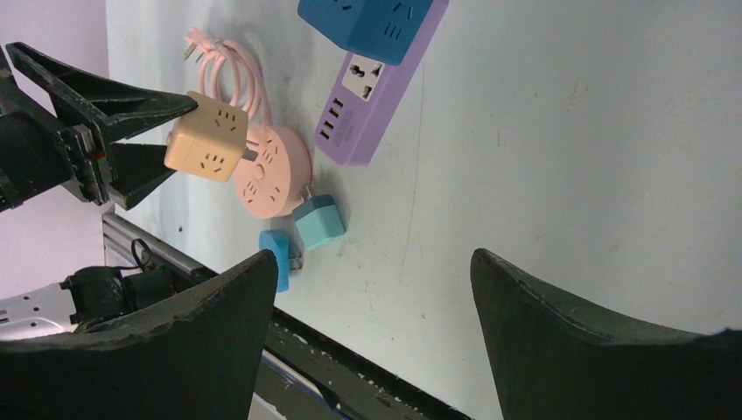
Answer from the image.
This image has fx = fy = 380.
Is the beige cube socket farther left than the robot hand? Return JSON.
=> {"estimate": true}
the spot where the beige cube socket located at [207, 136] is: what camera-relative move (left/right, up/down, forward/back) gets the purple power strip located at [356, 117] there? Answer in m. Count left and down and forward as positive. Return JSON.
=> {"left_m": 0.128, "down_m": 0.014, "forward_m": 0.006}
